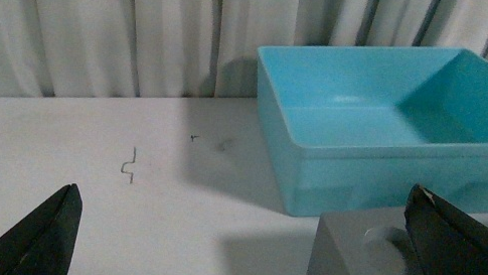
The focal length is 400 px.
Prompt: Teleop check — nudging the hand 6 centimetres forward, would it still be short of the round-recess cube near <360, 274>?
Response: yes

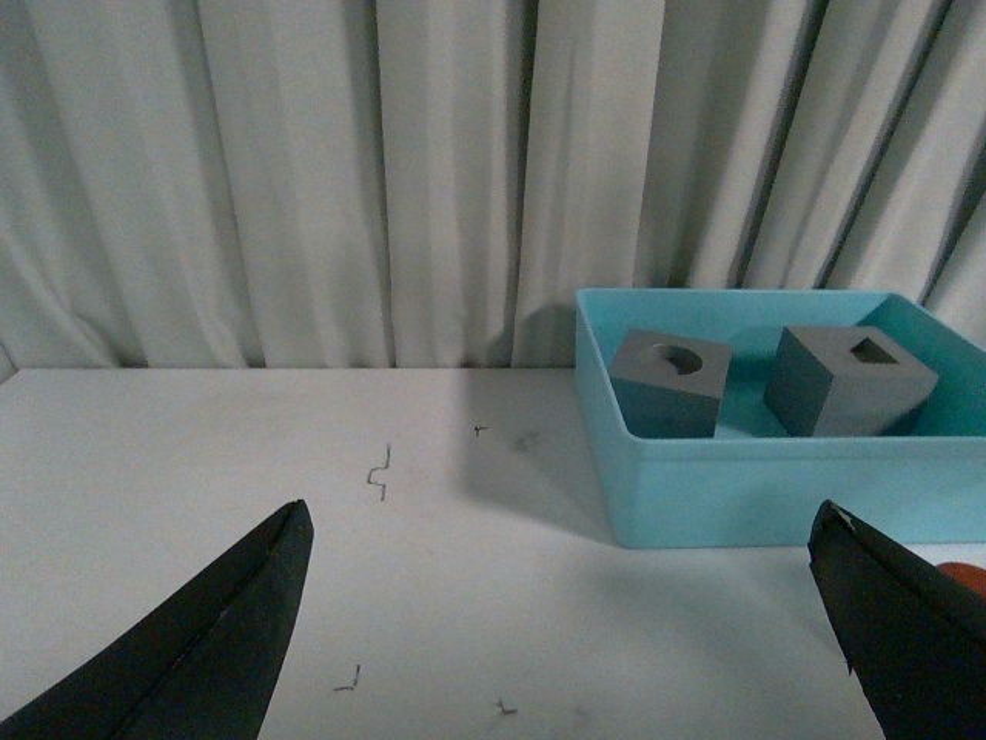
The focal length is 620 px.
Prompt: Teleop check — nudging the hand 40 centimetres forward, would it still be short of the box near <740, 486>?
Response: no

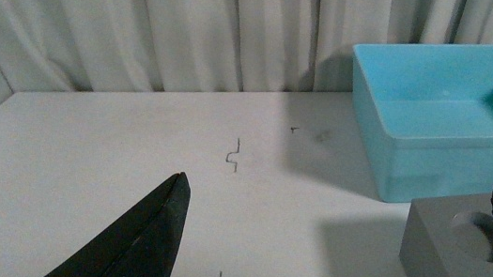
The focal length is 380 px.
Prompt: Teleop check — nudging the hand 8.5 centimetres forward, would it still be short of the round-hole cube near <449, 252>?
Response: yes

